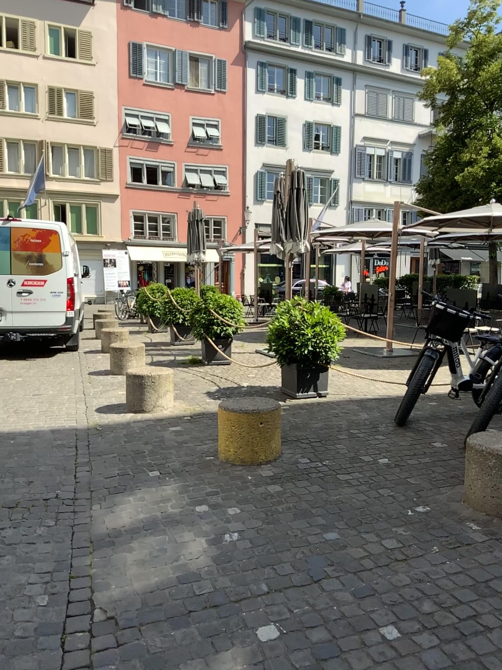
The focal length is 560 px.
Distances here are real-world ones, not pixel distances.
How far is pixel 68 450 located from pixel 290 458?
1774mm

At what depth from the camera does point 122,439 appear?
4.75 meters

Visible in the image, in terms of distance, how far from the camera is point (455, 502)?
3484 mm

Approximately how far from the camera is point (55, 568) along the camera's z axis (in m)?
2.71

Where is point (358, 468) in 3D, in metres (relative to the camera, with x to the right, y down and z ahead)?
(0.77, 0.98, 4.05)

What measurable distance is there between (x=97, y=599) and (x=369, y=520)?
61.4 inches

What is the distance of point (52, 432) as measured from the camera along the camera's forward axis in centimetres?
490

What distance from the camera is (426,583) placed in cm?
257

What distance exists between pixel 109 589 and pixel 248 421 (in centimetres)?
184

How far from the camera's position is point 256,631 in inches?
88.6

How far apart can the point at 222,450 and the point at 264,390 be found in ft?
2.25

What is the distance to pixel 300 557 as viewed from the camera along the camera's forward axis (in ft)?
9.23

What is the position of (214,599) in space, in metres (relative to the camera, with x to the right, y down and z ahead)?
(-0.17, 1.18, 2.47)

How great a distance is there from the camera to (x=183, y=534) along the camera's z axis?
307cm

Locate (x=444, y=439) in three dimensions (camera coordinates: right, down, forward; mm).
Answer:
(1631, 903, 4727)

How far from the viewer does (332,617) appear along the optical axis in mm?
2320
